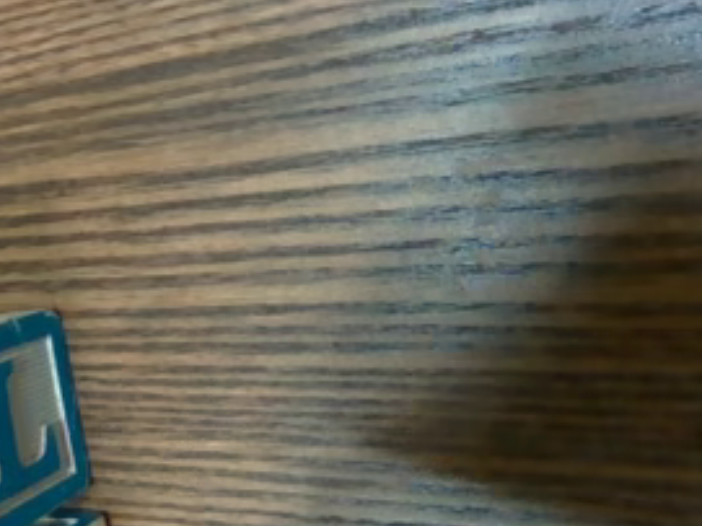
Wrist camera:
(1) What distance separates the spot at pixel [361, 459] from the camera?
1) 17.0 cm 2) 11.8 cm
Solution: 2
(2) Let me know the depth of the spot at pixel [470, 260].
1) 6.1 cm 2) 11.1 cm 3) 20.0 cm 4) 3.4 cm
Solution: 2
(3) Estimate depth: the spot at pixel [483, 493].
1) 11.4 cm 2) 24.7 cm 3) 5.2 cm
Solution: 1
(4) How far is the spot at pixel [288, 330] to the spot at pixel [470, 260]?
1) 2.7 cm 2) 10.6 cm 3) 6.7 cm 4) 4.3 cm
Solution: 1
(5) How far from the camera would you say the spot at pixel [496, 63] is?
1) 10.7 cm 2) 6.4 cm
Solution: 1
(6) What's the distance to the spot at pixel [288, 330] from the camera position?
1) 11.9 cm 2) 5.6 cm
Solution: 1
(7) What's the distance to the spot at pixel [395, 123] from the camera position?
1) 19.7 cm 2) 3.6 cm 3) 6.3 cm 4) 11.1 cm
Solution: 4
